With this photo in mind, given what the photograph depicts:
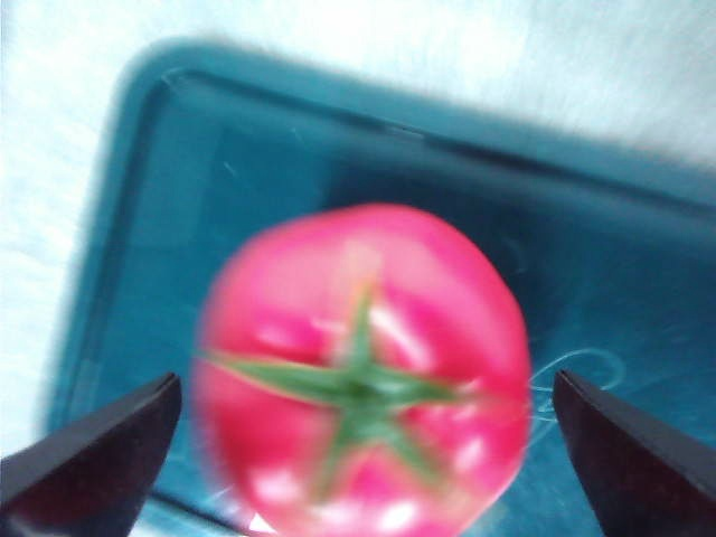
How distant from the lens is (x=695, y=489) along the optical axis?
0.077 metres

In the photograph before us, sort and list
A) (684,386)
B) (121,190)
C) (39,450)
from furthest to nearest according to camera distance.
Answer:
(121,190)
(684,386)
(39,450)

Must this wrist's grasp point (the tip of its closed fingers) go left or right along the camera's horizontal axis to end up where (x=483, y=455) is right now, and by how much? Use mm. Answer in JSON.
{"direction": "right", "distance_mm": 22}

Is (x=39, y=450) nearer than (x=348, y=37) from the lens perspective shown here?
Yes

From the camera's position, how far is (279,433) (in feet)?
0.333

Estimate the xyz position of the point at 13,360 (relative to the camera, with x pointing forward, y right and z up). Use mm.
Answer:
(188, -131, -35)

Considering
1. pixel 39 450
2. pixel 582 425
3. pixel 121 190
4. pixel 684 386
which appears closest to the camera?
pixel 39 450

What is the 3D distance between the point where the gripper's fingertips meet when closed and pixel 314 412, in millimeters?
27

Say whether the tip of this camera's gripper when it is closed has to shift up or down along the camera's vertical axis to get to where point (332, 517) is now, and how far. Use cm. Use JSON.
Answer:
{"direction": "down", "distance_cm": 2.0}

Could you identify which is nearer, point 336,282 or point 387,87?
point 336,282

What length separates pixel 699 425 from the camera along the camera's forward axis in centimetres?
14.5

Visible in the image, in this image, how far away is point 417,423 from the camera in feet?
0.317

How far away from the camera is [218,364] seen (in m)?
0.109

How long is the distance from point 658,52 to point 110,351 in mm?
199

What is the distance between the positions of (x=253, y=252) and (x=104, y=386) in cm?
10.3

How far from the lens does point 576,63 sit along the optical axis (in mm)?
148

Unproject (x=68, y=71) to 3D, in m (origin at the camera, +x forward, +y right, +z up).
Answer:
(0.179, -0.105, 0.069)

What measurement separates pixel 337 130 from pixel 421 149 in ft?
0.090

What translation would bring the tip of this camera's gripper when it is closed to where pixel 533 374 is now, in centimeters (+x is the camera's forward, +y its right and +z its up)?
(2.9, 4.9, -0.3)

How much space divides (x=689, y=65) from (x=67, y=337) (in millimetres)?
217

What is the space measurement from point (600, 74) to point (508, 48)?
1.08 inches

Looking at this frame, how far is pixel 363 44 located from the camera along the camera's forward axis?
0.159 metres

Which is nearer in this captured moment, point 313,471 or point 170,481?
point 313,471

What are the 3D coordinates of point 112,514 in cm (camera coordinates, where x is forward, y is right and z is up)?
(9.7, -4.9, -4.7)

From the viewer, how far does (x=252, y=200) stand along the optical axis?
0.167 metres

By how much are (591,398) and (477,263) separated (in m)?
0.036

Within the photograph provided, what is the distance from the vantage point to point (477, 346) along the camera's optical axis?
0.323 feet
